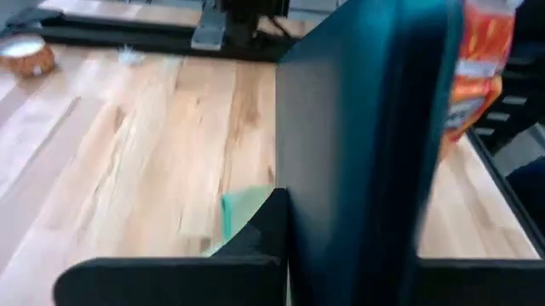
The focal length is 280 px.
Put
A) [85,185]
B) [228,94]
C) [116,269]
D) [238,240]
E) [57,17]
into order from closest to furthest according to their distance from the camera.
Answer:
[116,269]
[238,240]
[85,185]
[228,94]
[57,17]

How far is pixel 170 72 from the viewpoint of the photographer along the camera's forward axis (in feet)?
1.50

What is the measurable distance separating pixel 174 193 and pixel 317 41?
27.9 cm

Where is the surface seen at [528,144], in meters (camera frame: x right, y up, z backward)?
(1.530, 0.068, -1.647)

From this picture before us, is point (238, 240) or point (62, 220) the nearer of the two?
point (238, 240)

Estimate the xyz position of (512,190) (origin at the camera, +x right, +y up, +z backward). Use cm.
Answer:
(31.7, -4.7, -36.5)

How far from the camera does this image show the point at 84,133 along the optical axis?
0.36 meters

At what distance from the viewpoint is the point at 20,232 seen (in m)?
0.27

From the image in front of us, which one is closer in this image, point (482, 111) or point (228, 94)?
point (482, 111)

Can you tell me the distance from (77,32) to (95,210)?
368mm

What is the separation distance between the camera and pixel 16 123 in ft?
1.17

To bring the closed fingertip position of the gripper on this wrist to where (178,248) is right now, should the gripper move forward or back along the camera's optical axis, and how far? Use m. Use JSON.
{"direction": "forward", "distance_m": 0.165}

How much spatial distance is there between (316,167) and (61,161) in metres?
0.37

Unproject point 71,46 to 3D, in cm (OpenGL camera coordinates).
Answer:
(-35.6, 19.2, -47.7)

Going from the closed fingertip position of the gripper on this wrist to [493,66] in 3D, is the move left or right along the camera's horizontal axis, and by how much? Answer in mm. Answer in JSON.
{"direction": "right", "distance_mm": 178}

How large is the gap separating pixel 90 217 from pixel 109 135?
0.12m

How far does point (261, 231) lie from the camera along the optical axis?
0.07 m

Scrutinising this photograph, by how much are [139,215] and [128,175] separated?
0.06 meters

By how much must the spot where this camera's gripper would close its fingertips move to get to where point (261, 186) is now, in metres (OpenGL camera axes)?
(-0.027, -0.018, -0.222)

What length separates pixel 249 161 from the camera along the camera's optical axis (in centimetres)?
35.5

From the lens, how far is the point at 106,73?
0.44m

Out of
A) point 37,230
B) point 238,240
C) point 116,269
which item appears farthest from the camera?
point 37,230

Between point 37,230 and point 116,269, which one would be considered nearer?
point 116,269

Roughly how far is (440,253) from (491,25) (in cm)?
22.6

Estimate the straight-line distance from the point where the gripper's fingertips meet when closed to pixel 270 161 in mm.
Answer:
249

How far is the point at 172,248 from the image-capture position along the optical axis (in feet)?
0.90

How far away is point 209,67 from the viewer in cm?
47.6
